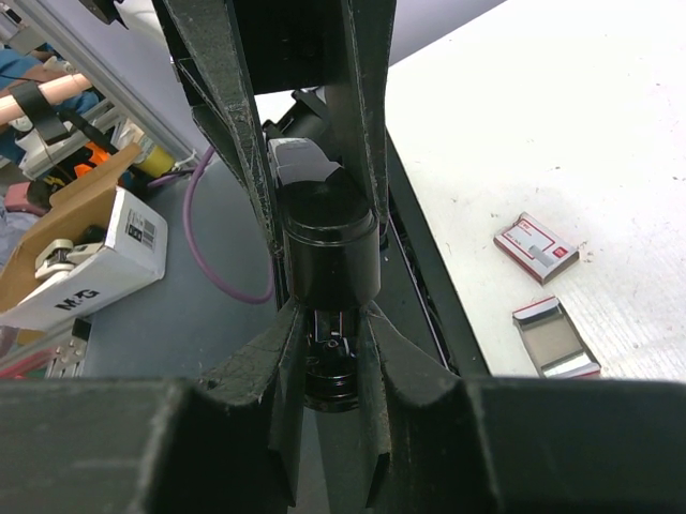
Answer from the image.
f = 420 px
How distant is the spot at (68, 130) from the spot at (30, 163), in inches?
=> ~23.3 inches
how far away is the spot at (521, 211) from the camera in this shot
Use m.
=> ~0.420 meters
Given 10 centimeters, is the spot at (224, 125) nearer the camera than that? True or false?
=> false
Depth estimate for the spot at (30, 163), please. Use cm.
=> ~114.5 centimeters
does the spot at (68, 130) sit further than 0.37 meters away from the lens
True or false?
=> true
